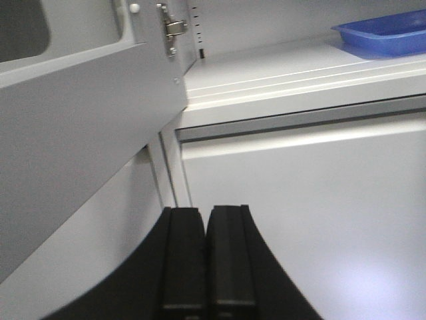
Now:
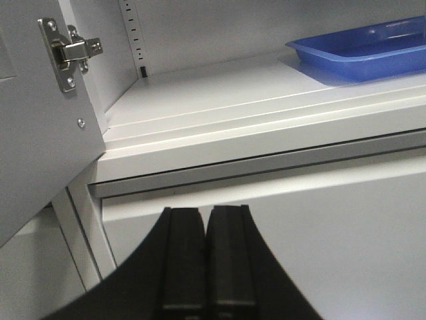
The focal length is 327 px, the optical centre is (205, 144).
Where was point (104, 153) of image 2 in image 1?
[187, 106]
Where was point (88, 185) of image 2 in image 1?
[175, 130]
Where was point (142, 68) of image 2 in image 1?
[201, 50]
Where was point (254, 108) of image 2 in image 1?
[303, 76]
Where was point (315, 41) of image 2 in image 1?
[359, 25]
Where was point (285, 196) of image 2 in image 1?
[325, 144]
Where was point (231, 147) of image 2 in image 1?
[284, 103]
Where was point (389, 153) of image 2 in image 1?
[413, 112]
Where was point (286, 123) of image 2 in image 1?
[329, 85]
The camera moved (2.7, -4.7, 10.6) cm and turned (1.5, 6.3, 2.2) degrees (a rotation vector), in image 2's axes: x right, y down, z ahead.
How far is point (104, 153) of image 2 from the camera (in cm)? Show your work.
In image 1: (187, 106)
Lens distortion: small
Corrected for the turn = (187, 106) rotated by (-1.5, -6.3, -2.2) degrees = (149, 116)
Disparity in x = 149 - 104 = 45 px
Pixels from centre = 149 - 205 = -56 px
Depth = (focal length × move right - pixels from centre × move ahead) / disparity = (327 × 2.7 - (-56) × 10.6) / 45 = (882.9 - (-593.6)) / 45 = 1476.5 / 45 = 32.8 cm
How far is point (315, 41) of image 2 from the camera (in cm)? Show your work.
In image 1: (359, 25)
Lens distortion: small
Corrected for the turn = (359, 25) rotated by (-1.5, -6.3, -2.2) degrees = (312, 35)
Disparity in y = 35 - 41 = -6 px, too small to triangulate
Estimated depth ≈ 57.9 cm
